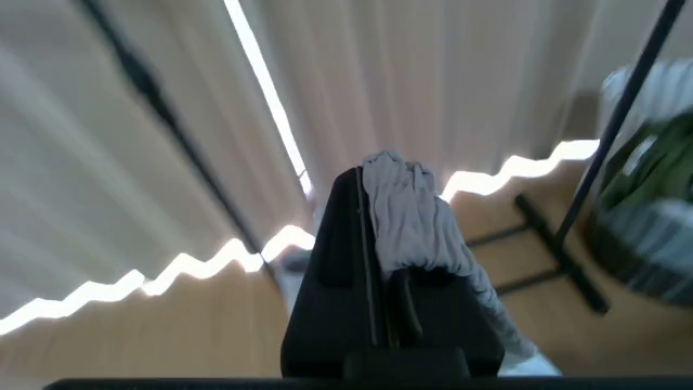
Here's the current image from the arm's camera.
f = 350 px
### Is the separation between point (395, 141) and the camera under 2 m?
Yes.

### Of point (498, 249) and point (54, 288), which one is farther from the camera?
Point (54, 288) is the farther one.

### How far do you reckon point (27, 169) is from point (54, 288) (m)?
The distance is about 0.568 m.

### How far is point (614, 334) from me, looking through this camera (m)?
0.834 m, roughly.

### depth from camera for point (481, 244)
In m, please.
About 1.060 m.

### What is the true 3D distance from point (498, 249) to point (492, 130) (m)?
Estimated: 0.354 m.

